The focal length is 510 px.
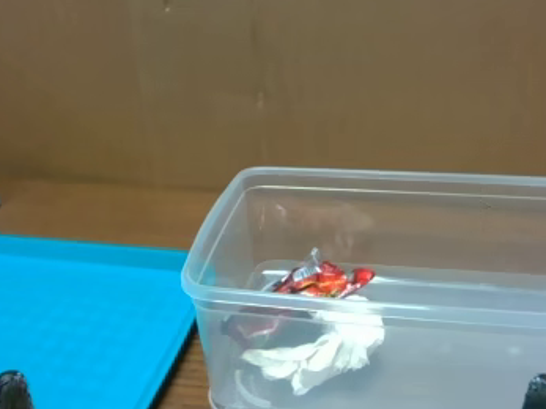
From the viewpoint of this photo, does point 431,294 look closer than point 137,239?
Yes

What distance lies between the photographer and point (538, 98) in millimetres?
536

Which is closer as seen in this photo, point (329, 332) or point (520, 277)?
point (329, 332)

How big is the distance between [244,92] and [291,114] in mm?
61

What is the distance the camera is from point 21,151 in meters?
0.711

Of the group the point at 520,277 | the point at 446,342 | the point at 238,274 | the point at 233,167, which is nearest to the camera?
the point at 446,342

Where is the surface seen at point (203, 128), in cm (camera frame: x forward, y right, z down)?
(63.4, -8.5, -9.4)

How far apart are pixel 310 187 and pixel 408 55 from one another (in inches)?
8.61

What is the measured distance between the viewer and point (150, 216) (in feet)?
1.970

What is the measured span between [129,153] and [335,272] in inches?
14.39

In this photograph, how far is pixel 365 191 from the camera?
423 millimetres

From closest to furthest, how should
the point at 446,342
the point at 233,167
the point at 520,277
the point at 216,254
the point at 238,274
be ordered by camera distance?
the point at 446,342 < the point at 216,254 < the point at 238,274 < the point at 520,277 < the point at 233,167

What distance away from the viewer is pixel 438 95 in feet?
1.825

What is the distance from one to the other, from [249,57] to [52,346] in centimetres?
36.7

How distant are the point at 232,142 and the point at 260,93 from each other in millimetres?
73

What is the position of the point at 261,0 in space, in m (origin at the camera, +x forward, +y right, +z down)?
(0.555, -0.012, -0.220)

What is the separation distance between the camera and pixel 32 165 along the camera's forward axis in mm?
717

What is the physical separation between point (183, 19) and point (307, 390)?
444mm

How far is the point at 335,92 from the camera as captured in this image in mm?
579

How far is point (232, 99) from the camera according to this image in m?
0.610

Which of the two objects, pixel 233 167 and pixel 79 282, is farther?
pixel 233 167

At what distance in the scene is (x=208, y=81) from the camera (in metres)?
0.607

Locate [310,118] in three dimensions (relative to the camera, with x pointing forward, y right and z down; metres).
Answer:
(0.599, 0.044, -0.100)
